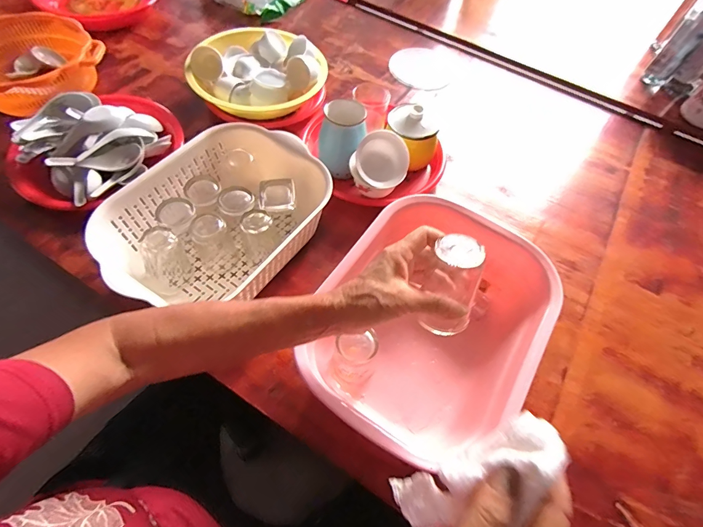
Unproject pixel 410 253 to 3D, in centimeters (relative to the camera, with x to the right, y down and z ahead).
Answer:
(5.4, -0.9, 34.1)

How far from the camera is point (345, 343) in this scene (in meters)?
0.424

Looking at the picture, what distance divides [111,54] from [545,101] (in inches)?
37.27

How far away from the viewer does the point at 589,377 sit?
50.4 cm

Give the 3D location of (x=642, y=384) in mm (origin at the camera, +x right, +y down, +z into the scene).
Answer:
(389, 161, 499)

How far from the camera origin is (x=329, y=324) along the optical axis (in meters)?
0.330

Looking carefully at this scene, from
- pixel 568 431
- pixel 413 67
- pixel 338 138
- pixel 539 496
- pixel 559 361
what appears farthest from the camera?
pixel 413 67

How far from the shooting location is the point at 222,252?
0.562 metres

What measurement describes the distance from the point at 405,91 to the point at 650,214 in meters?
0.516

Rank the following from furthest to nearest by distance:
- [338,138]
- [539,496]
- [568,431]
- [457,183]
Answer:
[457,183]
[338,138]
[568,431]
[539,496]

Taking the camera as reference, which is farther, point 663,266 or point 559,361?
point 663,266

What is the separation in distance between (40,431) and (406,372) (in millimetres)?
370

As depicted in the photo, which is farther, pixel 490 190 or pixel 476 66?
pixel 476 66

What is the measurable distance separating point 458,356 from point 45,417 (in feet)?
1.416

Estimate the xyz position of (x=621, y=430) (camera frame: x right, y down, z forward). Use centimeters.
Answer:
(33.8, 20.9, 46.8)

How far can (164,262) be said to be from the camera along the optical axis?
52.6 cm

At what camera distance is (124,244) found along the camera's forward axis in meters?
0.506

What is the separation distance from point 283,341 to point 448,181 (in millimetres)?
463

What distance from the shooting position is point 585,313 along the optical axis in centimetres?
55.2

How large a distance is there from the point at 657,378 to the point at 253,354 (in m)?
0.534

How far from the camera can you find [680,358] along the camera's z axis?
1.718 ft

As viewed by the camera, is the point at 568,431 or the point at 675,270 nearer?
the point at 568,431

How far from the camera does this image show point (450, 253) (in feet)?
1.059
